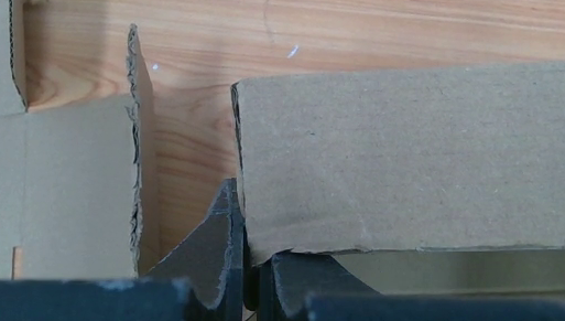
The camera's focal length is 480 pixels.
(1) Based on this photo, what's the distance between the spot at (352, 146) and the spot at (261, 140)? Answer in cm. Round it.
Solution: 2 centimeters
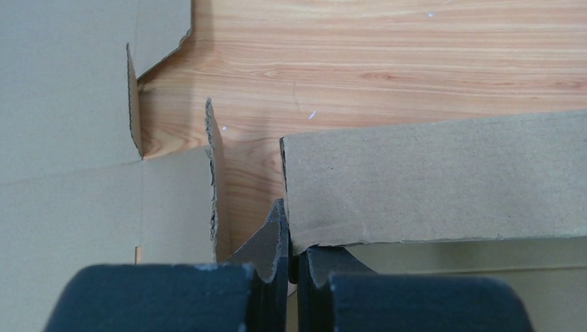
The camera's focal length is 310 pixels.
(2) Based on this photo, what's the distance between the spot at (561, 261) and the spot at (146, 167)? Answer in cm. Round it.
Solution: 27 centimeters
